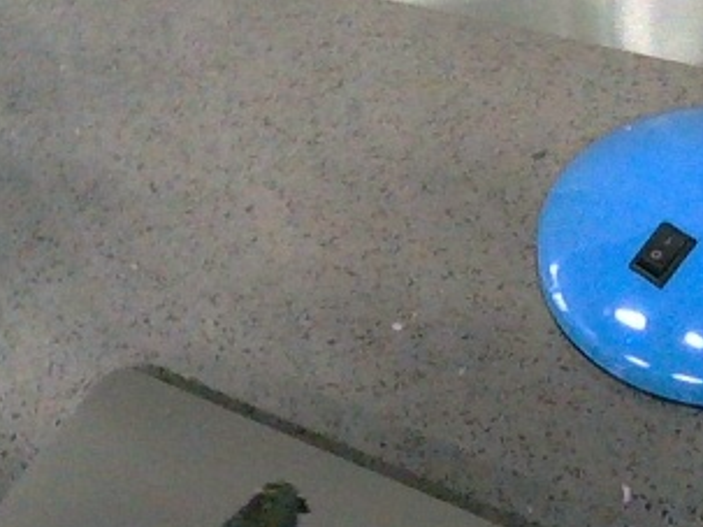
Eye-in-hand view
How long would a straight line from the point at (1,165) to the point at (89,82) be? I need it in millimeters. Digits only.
65
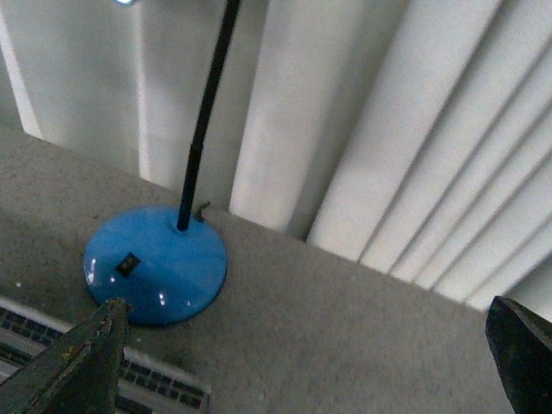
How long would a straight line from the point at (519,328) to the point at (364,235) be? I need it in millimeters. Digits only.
379
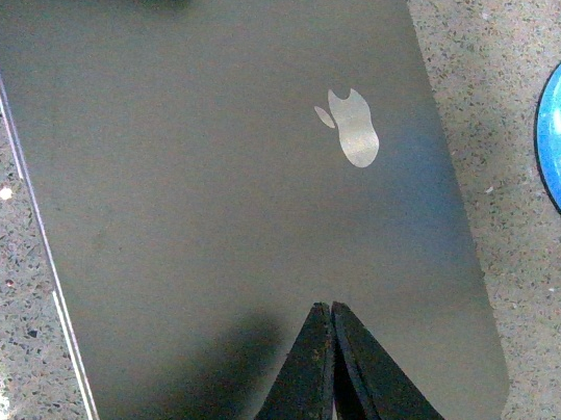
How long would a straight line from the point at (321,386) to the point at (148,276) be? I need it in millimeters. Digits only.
43
